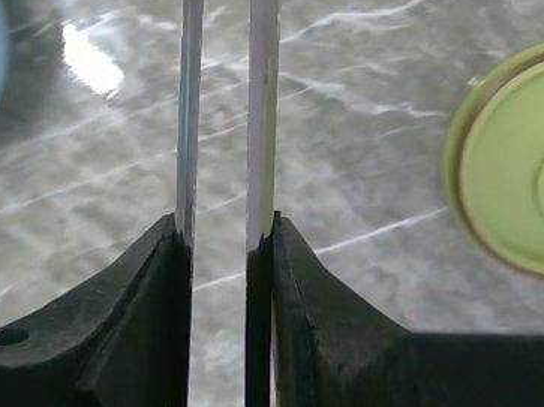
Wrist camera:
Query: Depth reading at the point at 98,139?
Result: 29.0 centimetres
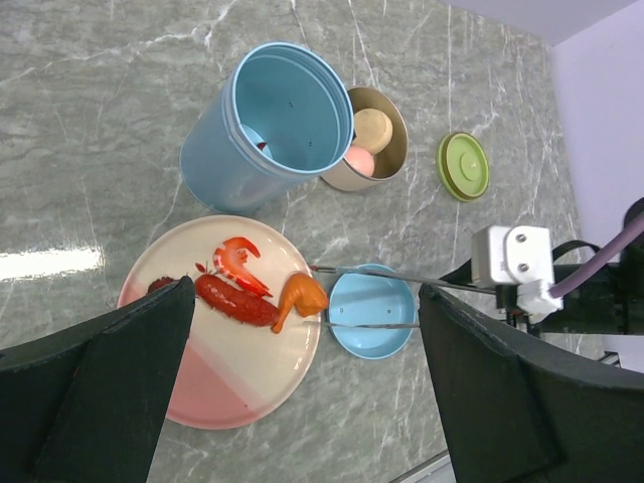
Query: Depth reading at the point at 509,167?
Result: 72.5 centimetres
